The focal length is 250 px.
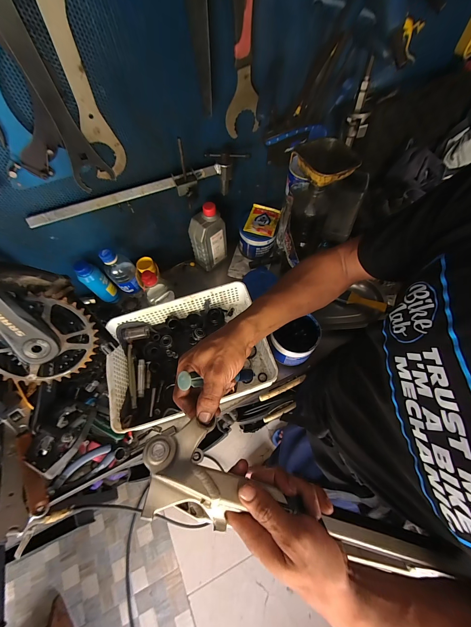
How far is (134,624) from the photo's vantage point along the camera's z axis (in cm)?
97.9

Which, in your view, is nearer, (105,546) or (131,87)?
(131,87)

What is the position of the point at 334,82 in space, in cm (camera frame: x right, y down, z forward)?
(17.7, -41.3, 44.3)

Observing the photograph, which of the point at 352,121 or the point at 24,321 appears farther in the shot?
the point at 352,121

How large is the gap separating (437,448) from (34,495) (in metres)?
0.624

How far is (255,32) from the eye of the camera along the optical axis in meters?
0.385

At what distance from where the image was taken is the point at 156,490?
255mm

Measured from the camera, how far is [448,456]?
19.7 centimetres

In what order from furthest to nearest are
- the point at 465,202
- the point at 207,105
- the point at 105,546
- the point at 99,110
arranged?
1. the point at 105,546
2. the point at 207,105
3. the point at 99,110
4. the point at 465,202

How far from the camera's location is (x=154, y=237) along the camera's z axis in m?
0.610

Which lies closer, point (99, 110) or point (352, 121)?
point (99, 110)

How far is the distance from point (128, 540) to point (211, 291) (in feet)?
4.178

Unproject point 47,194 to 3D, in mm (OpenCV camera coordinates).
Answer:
(-331, -210, 435)

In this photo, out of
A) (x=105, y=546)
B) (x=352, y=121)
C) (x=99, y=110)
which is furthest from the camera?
(x=105, y=546)

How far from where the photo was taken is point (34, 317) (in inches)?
12.26

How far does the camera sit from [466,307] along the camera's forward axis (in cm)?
19.2

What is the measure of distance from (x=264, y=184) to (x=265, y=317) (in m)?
0.444

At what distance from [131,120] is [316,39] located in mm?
309

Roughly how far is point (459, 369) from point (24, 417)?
2.323 feet

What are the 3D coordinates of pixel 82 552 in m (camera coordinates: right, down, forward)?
(-0.668, 1.044, 1.079)

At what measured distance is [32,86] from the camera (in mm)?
315

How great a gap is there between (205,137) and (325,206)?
27.4 cm

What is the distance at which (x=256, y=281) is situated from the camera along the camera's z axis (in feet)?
2.122
